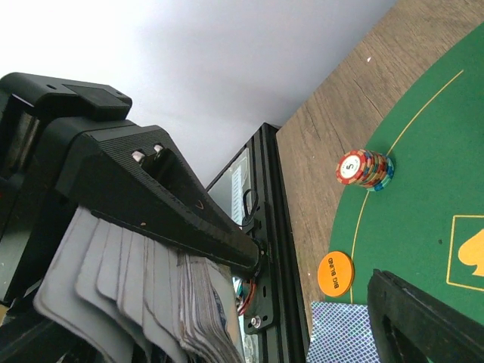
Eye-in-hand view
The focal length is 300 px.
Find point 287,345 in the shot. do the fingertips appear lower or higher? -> higher
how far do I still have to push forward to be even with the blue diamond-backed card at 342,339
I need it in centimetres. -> 12.1 centimetres
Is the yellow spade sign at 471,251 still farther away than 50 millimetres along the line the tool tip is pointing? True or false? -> true
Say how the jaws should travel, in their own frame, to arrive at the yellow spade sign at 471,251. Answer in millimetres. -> 173 millimetres to the right, 71 millimetres down, 110 millimetres forward
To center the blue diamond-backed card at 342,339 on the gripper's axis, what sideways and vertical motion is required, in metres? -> 0.095 metres to the right, 0.188 metres down
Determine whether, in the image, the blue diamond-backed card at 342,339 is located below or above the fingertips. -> below
